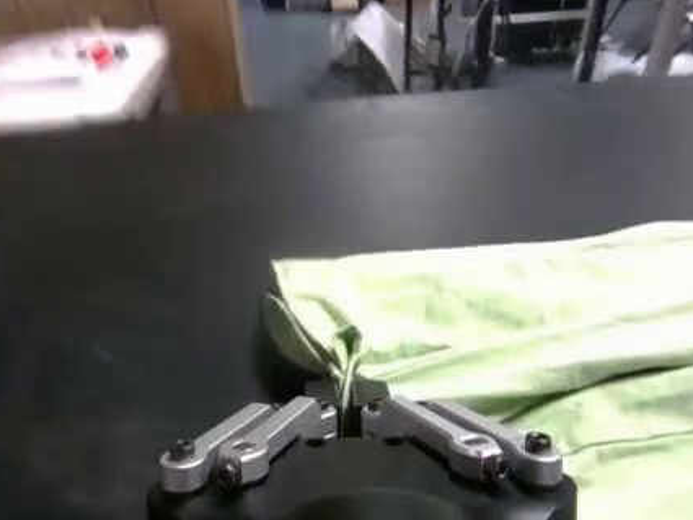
Question: So which is further, the surface at [163, 149] or the surface at [522, 74]?
Answer: surface at [522, 74]

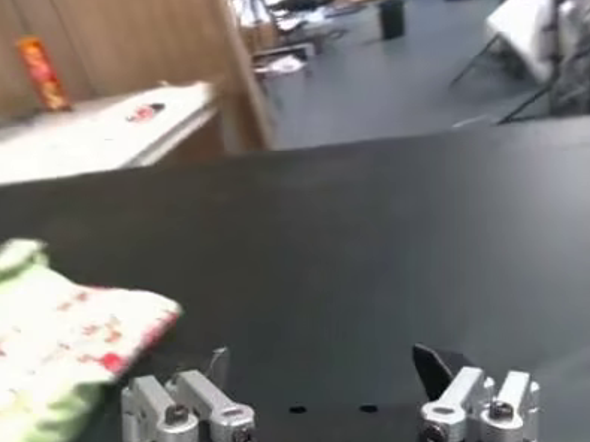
Question: So which is further, the surface at [302, 396] or the surface at [223, 232]?
Answer: surface at [223, 232]

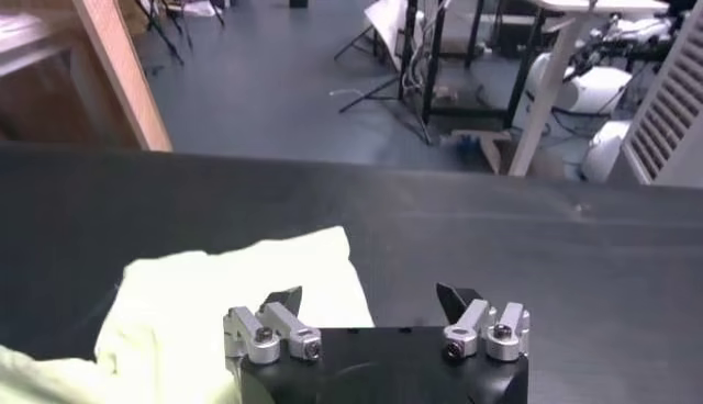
Question: So which is further, the surface at [109, 209] or the surface at [417, 136]?
Answer: surface at [417, 136]

